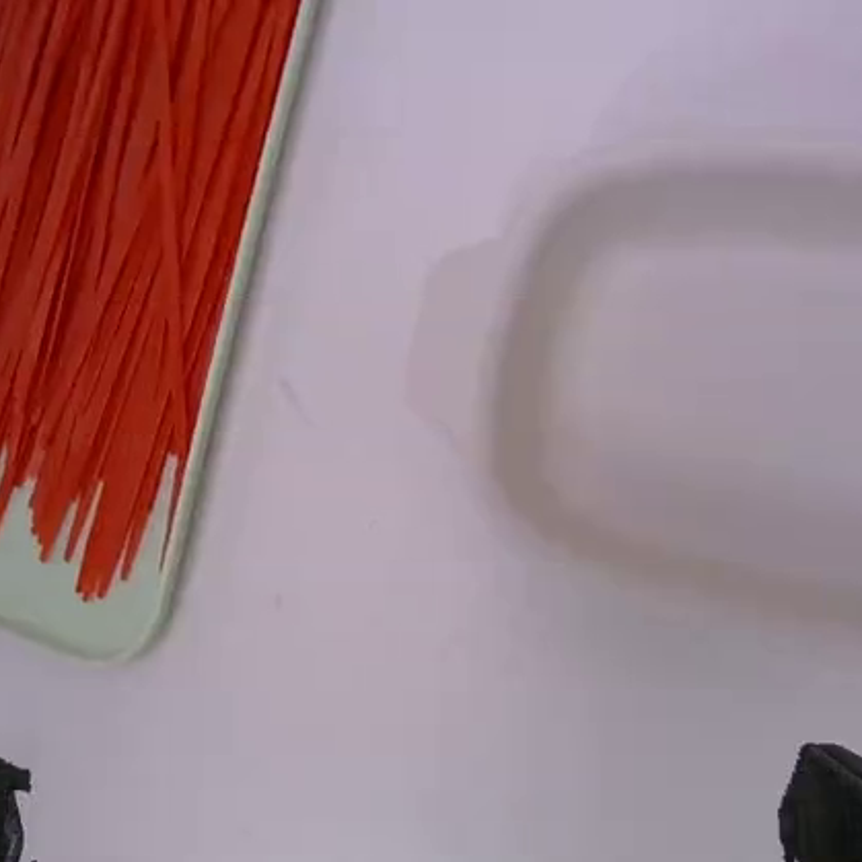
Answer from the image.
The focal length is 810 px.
The white dish near x=772, y=389 sits 228mm from the gripper's fingertips.
